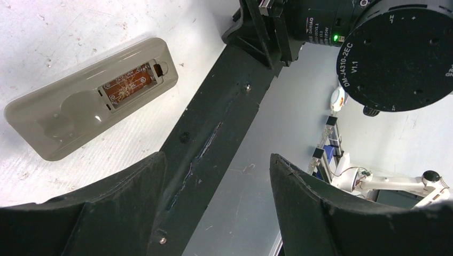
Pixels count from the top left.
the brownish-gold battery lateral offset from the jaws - left: 7.9 centimeters
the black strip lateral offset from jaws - left: 1.2 centimeters
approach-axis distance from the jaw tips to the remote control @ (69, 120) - 2.8 centimeters
